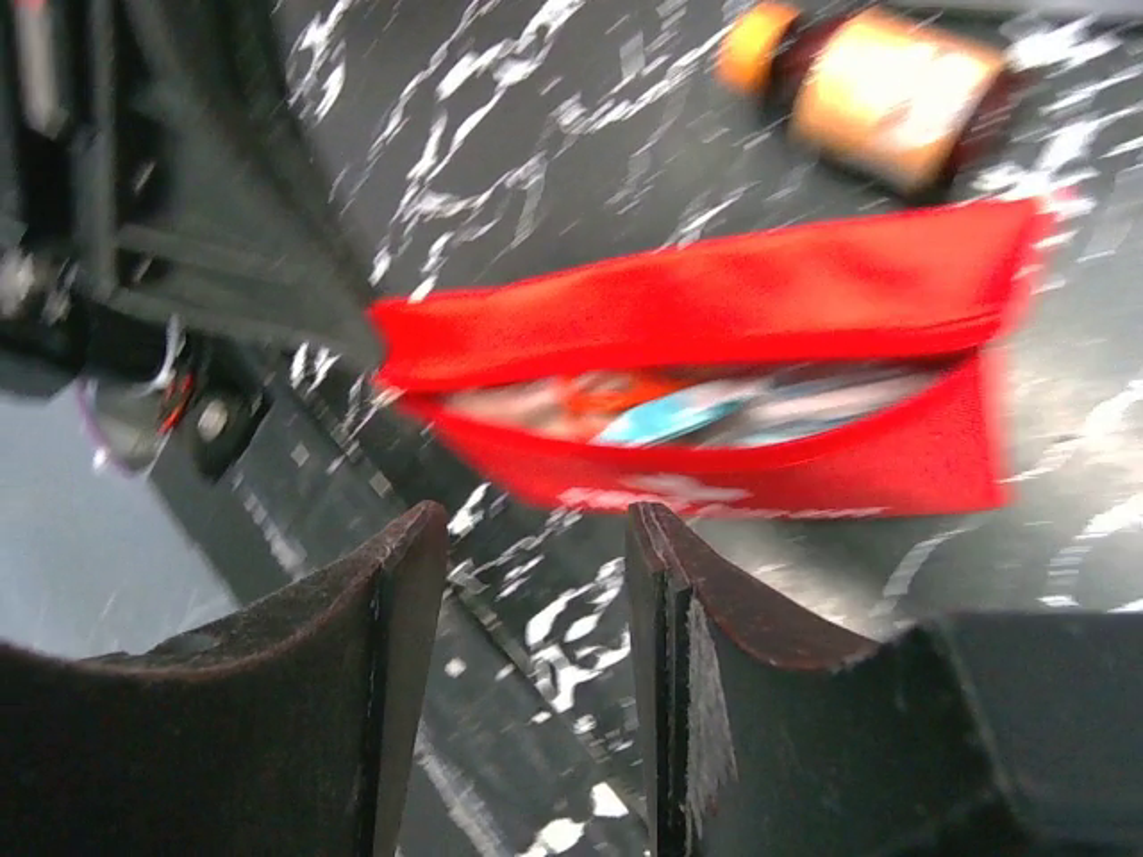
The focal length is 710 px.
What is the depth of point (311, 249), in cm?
20.2
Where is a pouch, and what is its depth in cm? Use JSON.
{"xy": [926, 284], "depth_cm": 15.3}
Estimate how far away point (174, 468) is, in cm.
45.0
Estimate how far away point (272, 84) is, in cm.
19.2
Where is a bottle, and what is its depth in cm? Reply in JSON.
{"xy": [899, 99], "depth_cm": 21.9}
